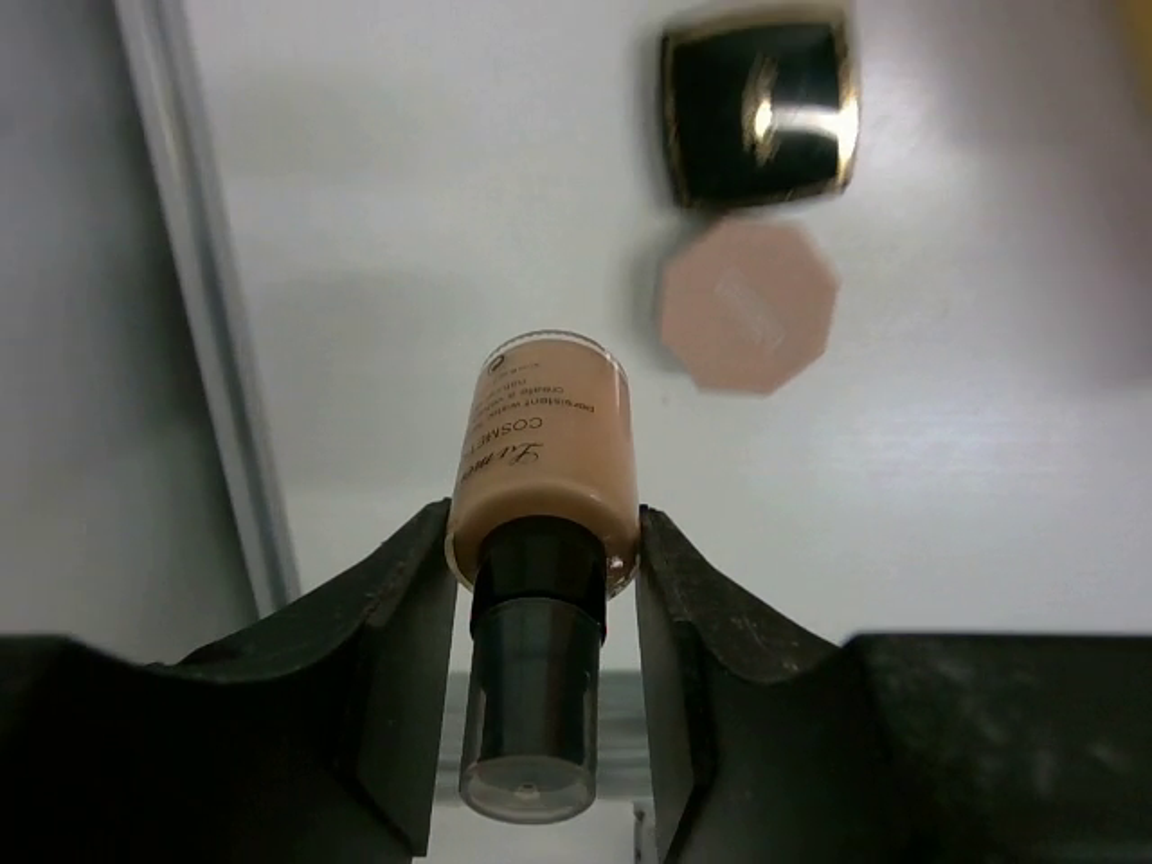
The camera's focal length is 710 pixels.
Q: For my lab report, what is the width of the puff? In cm, please. Answer in JSON.
A: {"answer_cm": 6.2}
Q: So how far is the brownish tube located at (544,452) from the metal rail located at (200,306)? In cm, please. Answer in JSON.
A: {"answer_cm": 23.1}
Q: What would you say the width of the brownish tube is? In cm, please. Answer in JSON.
A: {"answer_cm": 2.5}
Q: Roughly how far is the puff located at (747,303) from the case located at (756,108) in the actual scene? In cm, please. Answer in JSON.
A: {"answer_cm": 6.6}
